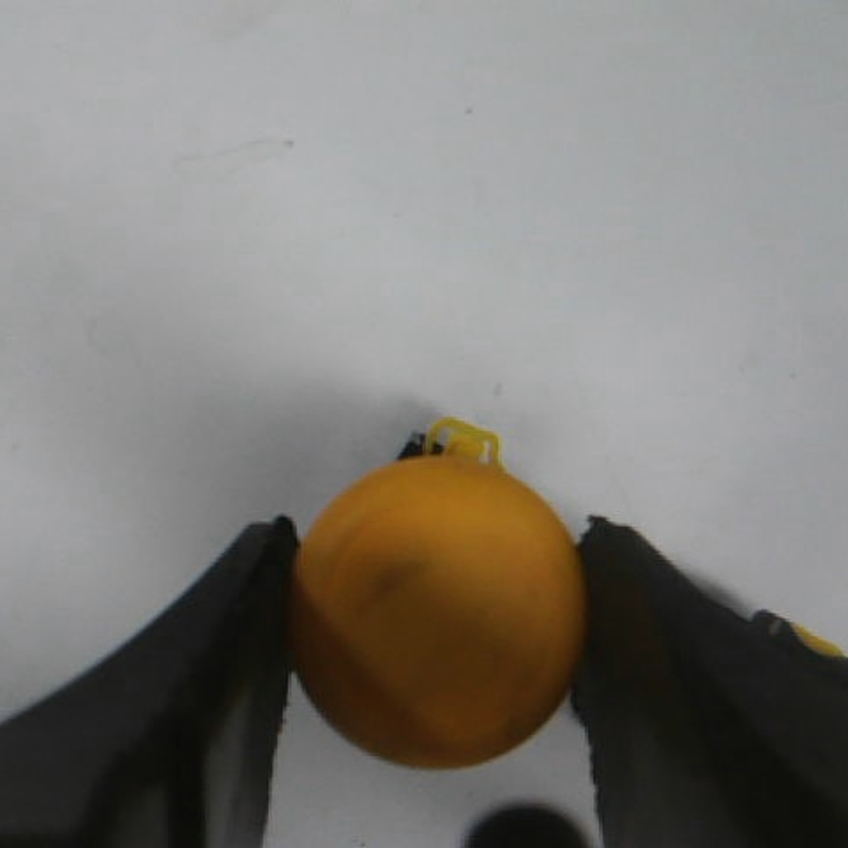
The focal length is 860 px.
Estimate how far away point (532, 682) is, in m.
0.111
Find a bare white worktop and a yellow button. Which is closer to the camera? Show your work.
Bare white worktop: at (439, 214), depth ≈ 18.8 cm
Yellow button: at (439, 612), depth ≈ 11.0 cm
Depths: 11.0 < 18.8
Answer: yellow button
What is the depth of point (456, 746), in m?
0.110
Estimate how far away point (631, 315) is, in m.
0.192
